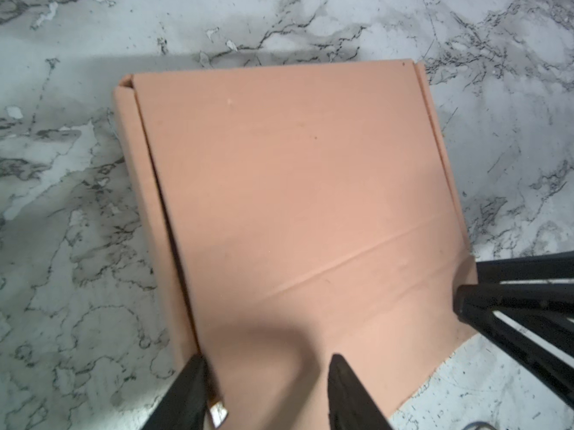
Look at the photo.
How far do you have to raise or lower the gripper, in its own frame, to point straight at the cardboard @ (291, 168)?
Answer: 0.052m up
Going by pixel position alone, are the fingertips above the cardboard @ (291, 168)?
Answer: No
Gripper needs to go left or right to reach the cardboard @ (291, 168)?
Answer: Right
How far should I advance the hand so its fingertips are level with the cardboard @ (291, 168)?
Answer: 0.035m
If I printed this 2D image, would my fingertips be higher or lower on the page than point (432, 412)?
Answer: Higher
